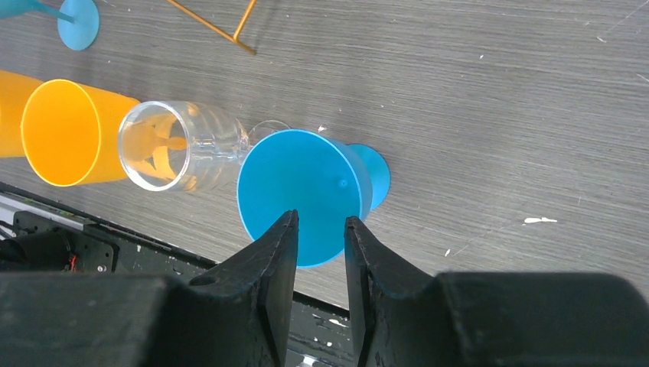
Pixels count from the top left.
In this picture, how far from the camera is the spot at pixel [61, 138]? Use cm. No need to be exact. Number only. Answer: 28
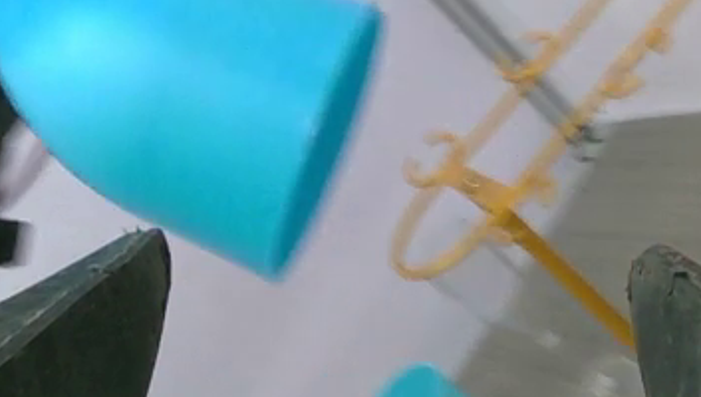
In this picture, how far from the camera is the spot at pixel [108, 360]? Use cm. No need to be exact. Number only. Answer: 12
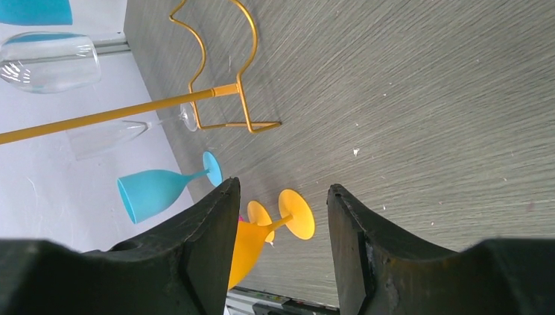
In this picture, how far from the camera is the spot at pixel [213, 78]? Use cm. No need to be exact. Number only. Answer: 52
